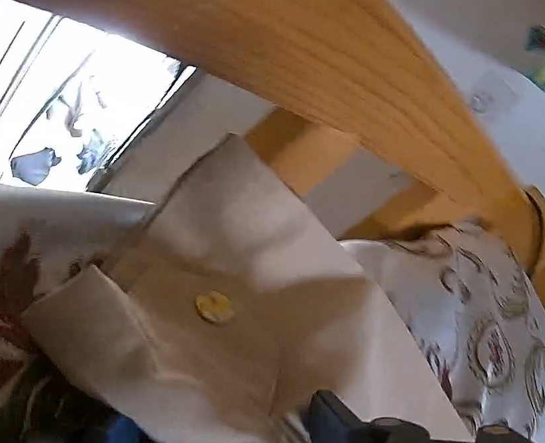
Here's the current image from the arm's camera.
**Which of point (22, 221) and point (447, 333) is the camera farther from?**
Point (447, 333)

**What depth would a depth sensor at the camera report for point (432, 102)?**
Around 8.3 in

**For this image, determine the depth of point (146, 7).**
Around 4.1 in

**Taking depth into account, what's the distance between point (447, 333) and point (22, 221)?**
Around 10.5 in

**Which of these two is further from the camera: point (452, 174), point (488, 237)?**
Point (488, 237)

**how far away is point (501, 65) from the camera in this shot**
Around 28.1 in

